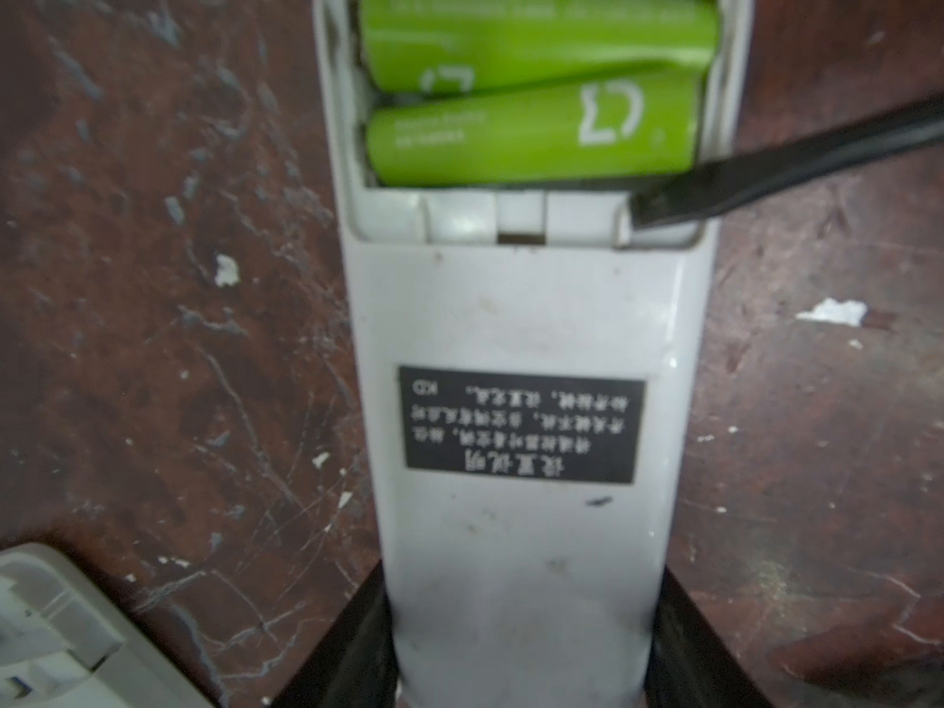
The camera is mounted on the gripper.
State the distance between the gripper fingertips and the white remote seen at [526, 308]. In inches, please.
2.7 inches
